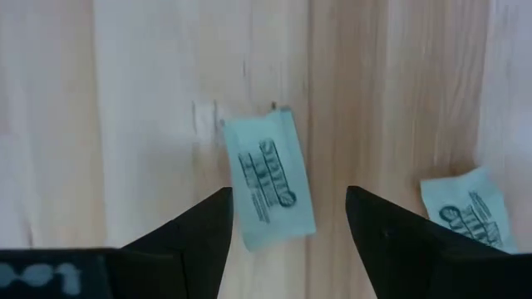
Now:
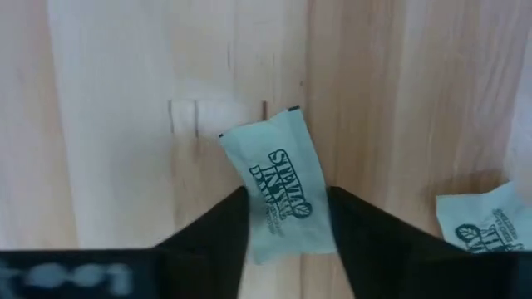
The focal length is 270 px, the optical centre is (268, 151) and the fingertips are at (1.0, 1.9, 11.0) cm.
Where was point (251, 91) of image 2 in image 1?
[263, 94]
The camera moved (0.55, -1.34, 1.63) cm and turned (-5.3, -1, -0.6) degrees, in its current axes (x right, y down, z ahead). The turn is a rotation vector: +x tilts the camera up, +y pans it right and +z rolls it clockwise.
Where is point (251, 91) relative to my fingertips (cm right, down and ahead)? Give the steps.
Match in image 1: (263, 94)
Lens distortion: small
With the camera's turn undone = (263, 94) rotated by (5.3, 1, 0.6) degrees = (268, 67)
Parallax in y = 67 - 91 = -24 px
Pixels from centre = 67 - 151 = -84 px
Depth = (focal length * move down - pixels from centre * move ahead) / parallax = (270 * (-1.34) - (-84) * 1.63) / (-24) = (-361.8 - (-136.92)) / (-24) = -224.88 / (-24) = 9.4 cm
Right of the camera = (x - centre x) * depth / focal length = (251 - 268) * 9.4 / 270 = -0.6 cm
Down from the camera = (y - centre y) * depth / focal length = (91 - 151) * 9.4 / 270 = -2.1 cm
From the fingertips = (right, down, depth) - fingertips = (-0.6, -2.1, 9.4) - (1.0, 1.9, 11.0) = (-1.6, -4.0, -1.6) cm
If I closed now, would that point be between the fingertips? no
